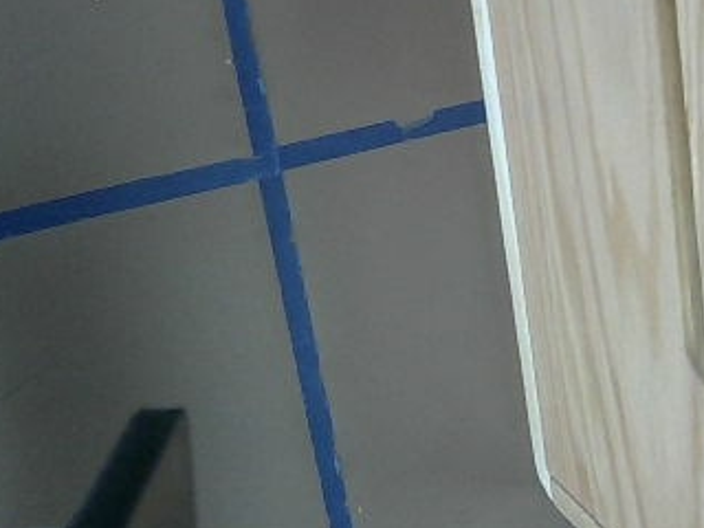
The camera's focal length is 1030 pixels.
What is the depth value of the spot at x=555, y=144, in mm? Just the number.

367

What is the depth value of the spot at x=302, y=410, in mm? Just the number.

463

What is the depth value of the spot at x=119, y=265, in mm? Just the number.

428

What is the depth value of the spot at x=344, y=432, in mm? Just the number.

471

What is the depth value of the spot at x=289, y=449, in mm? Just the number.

466

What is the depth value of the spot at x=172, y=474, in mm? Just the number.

139

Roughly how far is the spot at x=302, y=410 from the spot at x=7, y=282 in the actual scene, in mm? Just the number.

135

